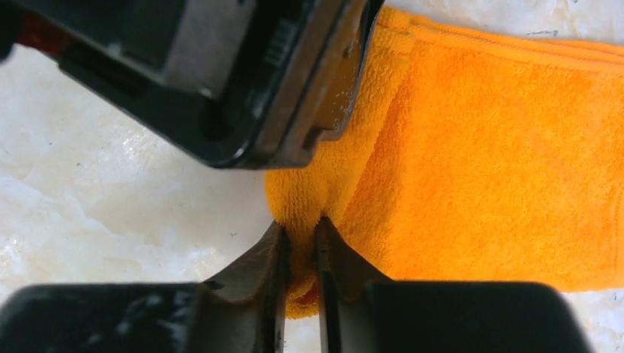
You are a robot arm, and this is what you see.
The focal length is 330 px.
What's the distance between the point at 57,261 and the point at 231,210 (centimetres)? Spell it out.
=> Seven centimetres.
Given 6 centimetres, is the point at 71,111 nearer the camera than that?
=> No.
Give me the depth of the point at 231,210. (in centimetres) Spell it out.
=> Fourteen centimetres.
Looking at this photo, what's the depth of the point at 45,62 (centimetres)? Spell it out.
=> Eleven centimetres.
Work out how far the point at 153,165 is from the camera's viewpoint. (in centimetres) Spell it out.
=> Thirteen centimetres.
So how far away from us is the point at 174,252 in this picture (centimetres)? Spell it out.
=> Fourteen centimetres.
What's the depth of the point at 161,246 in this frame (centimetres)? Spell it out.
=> Fourteen centimetres.
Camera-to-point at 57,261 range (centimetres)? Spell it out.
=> Thirteen centimetres.
